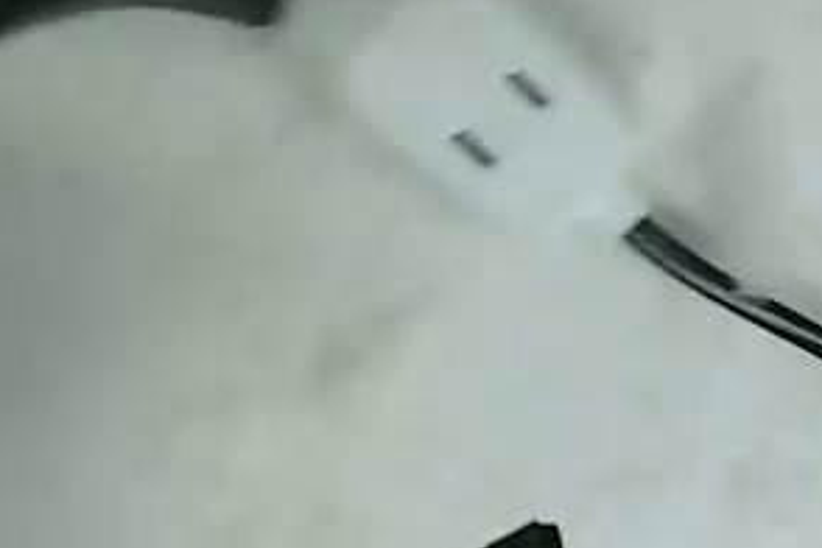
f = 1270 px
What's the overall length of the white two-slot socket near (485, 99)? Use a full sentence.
Taking its longest dimension, the white two-slot socket near (485, 99) measures about 0.054 m.
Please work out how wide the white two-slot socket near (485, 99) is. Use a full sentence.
The true width of the white two-slot socket near (485, 99) is 0.032 m.
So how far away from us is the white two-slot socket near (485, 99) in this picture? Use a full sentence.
The distance between the lens and the white two-slot socket near (485, 99) is 0.218 m.
